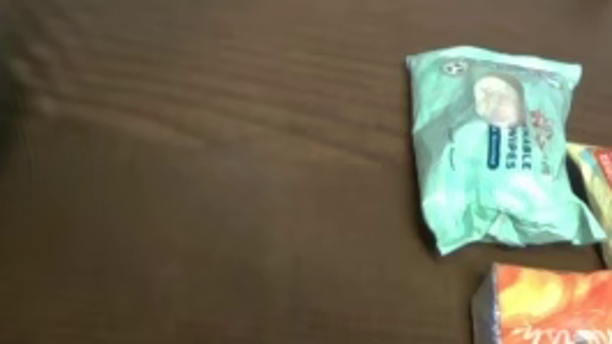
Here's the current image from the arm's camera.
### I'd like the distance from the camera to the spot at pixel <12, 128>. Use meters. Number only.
0.316

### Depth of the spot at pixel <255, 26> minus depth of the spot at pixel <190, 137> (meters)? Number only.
0.054

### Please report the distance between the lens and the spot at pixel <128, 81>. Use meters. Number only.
0.340

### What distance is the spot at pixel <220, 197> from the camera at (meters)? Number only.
0.301

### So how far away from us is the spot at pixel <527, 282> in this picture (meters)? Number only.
0.254

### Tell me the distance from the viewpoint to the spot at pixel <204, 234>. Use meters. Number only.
0.289

